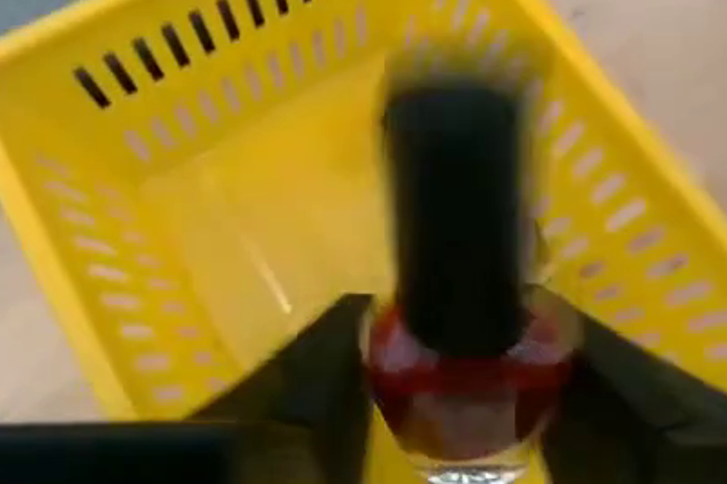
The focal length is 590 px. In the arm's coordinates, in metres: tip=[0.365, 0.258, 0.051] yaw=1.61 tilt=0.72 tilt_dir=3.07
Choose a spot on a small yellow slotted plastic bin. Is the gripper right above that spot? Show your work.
Small yellow slotted plastic bin: pixel (78, 142)
Spot straight below the gripper: (443, 304)
Offset right in the picture ≈ -0.082 m
Offset up in the picture ≈ 0.042 m
Picture right, in the arm's axes = (cos(yaw), sin(yaw)) = (cos(1.61), sin(1.61)) = (-0.039, 0.999)
Picture up, in the arm's axes = (-sin(yaw), cos(yaw)) = (-0.999, -0.039)
Move = offset right × picture right + offset up × picture up = -0.082 × (-0.039, 0.999) + 0.042 × (-0.999, -0.039) = (-0.039, -0.084) m
New position = tip + move = (0.365, 0.258) + (-0.039, -0.084) = (0.326, 0.174) m
Length of the move = √((-0.039)² + (-0.084)²) = 0.093 m
Lined up (within 0.02 m)? 0.093 ≥ 0.02, so no
